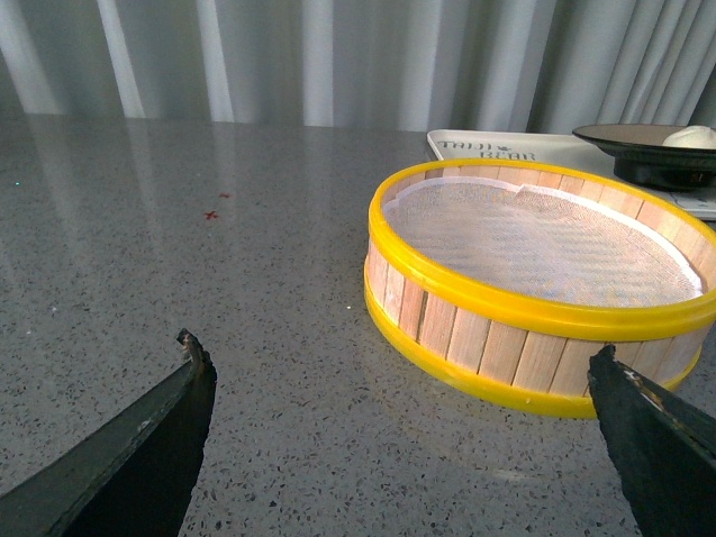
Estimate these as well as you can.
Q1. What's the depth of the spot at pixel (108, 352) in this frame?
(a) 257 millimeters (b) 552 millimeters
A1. a

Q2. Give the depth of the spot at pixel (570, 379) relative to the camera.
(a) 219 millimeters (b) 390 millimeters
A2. a

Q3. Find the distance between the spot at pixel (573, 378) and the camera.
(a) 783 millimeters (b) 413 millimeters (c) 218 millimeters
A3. c

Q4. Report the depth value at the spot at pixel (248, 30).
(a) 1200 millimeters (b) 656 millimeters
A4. b

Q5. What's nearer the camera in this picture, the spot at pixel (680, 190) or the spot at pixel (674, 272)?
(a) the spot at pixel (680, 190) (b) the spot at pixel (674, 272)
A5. b

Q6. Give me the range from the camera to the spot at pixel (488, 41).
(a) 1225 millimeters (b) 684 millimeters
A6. b

